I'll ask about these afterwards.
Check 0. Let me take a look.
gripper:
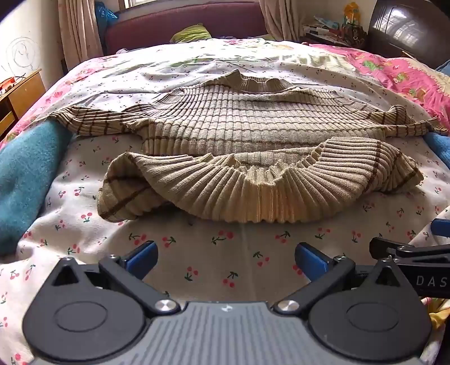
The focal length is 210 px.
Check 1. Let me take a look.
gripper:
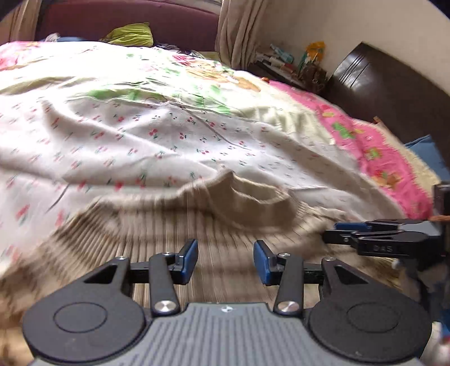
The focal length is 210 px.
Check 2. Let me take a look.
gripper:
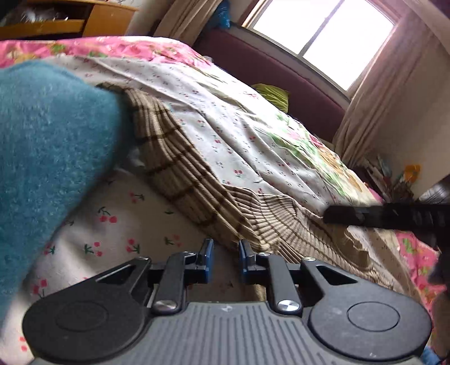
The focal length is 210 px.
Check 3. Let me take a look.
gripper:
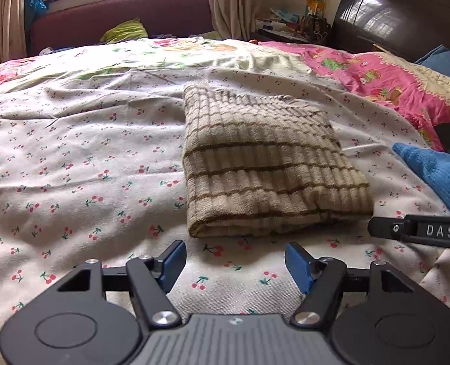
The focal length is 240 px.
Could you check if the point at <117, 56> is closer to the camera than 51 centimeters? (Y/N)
N
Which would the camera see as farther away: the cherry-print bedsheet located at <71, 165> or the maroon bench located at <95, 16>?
the maroon bench
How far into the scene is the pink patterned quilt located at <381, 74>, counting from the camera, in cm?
61.8 centimeters
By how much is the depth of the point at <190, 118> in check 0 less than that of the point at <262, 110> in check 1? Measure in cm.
18.8 centimeters
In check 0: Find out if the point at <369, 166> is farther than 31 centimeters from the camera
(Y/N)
N
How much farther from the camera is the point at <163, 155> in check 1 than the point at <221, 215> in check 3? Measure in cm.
3.7 centimeters
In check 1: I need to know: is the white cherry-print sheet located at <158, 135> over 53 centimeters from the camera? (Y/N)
N
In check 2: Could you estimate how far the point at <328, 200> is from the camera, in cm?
46.7 centimeters
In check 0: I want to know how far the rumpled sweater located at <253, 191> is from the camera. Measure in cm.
14.4 centimeters
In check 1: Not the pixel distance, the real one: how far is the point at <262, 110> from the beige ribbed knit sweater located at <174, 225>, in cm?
41.8 centimeters
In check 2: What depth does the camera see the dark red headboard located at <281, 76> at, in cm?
172.5 centimeters
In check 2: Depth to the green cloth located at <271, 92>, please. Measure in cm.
166.5 centimeters
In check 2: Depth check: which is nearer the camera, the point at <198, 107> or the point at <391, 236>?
the point at <198, 107>
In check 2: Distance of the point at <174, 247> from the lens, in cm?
16.3 centimeters
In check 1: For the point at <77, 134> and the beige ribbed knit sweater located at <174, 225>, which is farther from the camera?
the point at <77, 134>
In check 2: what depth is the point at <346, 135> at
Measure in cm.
169.9 centimeters
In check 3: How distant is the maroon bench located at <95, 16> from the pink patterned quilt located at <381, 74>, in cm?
206.5 centimeters
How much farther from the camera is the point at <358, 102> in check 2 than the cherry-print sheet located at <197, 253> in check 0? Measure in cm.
138.1 centimeters
